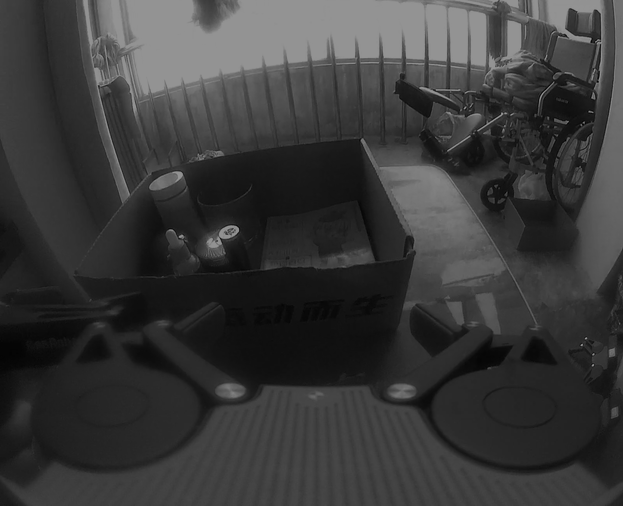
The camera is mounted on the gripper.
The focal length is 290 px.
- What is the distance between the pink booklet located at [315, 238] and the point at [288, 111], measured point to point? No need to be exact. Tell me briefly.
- About 6 feet.
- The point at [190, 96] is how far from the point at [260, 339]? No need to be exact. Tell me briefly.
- Roughly 7 feet.
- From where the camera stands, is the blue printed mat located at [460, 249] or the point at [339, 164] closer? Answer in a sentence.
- It's the blue printed mat located at [460, 249].
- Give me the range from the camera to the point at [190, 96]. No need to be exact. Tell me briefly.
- Looks like 6 feet.
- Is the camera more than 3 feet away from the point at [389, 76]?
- Yes
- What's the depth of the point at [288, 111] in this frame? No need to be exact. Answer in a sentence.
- It's 6 feet away.
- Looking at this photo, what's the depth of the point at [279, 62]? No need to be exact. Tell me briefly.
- 5 feet or so.
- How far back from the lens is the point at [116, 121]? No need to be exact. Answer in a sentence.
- I'd say 4 feet.
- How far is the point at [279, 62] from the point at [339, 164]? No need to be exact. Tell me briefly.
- Approximately 5 feet.
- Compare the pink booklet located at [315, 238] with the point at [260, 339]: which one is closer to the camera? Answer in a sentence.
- The closer one is the point at [260, 339].
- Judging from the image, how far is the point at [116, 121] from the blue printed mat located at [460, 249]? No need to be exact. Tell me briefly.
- Approximately 6 feet.
